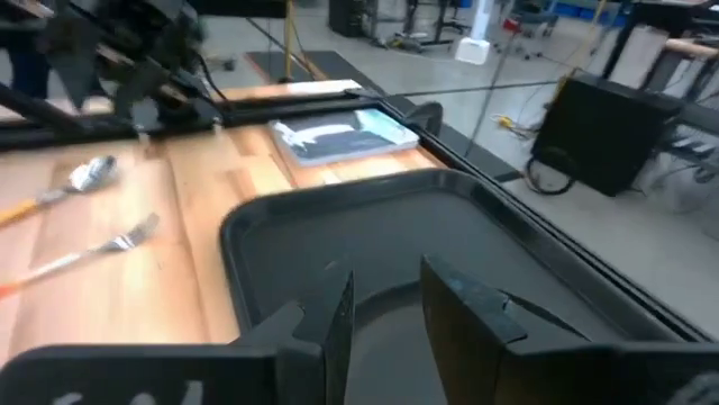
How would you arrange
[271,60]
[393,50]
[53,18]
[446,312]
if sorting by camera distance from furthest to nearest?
[393,50]
[271,60]
[53,18]
[446,312]

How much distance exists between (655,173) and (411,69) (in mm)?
2375

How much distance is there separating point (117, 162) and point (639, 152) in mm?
2268

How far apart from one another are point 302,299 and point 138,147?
1.828 feet

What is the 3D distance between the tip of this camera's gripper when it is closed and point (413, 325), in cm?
25.2

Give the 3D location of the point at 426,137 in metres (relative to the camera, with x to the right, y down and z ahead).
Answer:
(0.117, -0.114, 0.621)

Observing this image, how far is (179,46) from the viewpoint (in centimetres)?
39.9

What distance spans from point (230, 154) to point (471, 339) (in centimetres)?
52.5

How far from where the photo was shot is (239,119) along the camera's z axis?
0.613 meters

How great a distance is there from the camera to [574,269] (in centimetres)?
39.2

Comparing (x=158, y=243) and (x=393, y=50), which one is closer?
(x=158, y=243)

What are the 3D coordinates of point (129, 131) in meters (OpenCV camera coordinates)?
(-0.339, -0.110, 0.539)

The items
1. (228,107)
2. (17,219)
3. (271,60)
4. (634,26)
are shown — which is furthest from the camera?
(271,60)

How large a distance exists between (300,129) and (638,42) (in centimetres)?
355.7

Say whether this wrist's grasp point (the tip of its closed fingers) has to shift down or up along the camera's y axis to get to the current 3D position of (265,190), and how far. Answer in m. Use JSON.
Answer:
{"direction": "up", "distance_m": 0.037}

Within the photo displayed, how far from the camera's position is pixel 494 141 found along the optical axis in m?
2.644

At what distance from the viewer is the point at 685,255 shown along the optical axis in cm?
176.8

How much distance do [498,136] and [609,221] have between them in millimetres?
1014

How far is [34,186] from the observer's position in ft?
1.424

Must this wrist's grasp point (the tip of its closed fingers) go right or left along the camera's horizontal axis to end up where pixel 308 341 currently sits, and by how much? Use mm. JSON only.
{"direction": "left", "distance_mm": 19}

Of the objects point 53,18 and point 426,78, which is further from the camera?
point 426,78

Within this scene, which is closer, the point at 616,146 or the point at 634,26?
the point at 616,146

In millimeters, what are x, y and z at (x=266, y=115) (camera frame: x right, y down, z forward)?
(-157, -155, 632)

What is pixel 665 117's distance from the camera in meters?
1.743

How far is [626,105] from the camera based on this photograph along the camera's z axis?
1851mm

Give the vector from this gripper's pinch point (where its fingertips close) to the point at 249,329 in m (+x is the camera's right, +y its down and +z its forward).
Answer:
(-0.096, 0.080, 0.178)

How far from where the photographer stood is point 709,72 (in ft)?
7.316
